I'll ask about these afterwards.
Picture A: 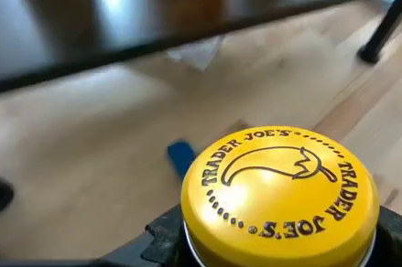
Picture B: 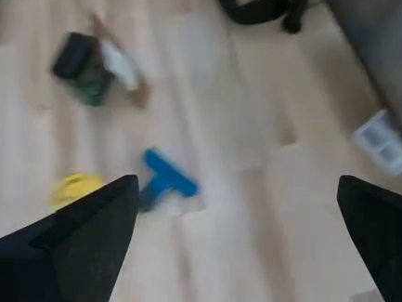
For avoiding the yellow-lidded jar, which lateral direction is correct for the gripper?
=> right
